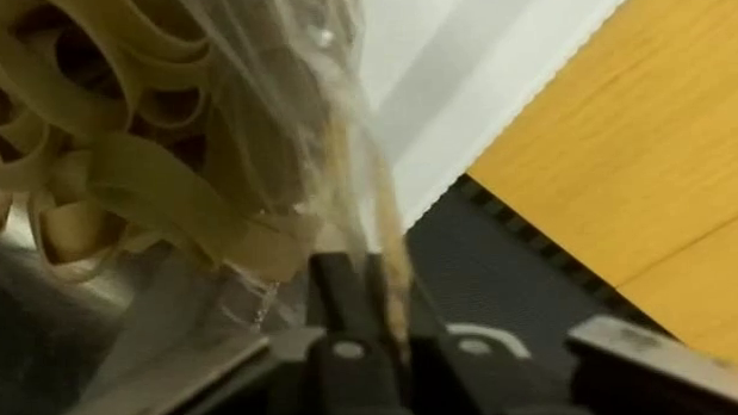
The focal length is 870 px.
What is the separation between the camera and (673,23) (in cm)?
47.4

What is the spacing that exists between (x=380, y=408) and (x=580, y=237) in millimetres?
469

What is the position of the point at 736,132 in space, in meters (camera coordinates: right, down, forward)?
(0.190, -0.039, 0.506)

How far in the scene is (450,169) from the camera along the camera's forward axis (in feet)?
1.19

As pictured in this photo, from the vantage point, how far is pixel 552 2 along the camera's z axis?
12.51 inches

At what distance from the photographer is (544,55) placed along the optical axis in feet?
1.08

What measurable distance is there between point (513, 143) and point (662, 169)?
0.266 feet

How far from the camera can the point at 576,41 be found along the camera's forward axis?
1.057 ft

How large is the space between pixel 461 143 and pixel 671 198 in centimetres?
22.5

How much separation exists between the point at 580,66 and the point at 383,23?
0.616 feet

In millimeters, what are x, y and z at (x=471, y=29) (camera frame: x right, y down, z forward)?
(36, -65, 331)

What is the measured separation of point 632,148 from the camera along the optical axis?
0.52 metres

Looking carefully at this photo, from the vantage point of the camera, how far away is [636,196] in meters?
0.54

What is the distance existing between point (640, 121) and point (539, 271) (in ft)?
0.40

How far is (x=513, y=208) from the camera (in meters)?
0.55

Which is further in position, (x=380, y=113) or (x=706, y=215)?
(x=706, y=215)

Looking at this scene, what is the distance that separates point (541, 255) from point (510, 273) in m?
0.02

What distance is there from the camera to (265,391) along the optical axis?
0.12m

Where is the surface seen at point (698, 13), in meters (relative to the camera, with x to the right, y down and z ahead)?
(0.159, -0.095, 0.470)
